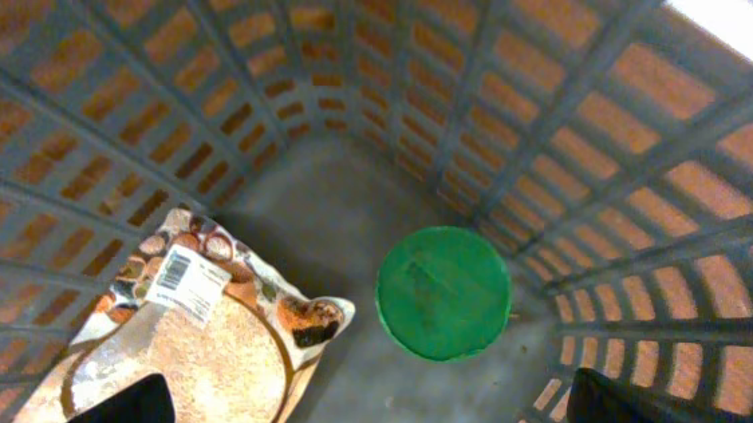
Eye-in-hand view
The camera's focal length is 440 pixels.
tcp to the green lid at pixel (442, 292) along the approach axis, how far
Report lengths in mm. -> Estimated 106 mm.
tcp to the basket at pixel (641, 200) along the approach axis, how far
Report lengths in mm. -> Estimated 73 mm.
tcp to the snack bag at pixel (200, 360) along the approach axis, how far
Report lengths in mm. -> Estimated 142 mm.
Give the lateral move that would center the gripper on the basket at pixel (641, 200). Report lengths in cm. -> 9.5 cm right or so.
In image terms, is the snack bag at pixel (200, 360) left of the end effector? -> yes
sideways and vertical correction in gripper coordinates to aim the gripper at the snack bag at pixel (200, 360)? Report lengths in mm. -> Shift 110 mm left and 116 mm down.
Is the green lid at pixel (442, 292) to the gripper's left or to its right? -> Right, that's it.
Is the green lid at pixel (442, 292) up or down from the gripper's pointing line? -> Move the gripper down.
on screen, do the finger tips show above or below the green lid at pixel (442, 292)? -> The finger tips appear below the green lid at pixel (442, 292) in the image.
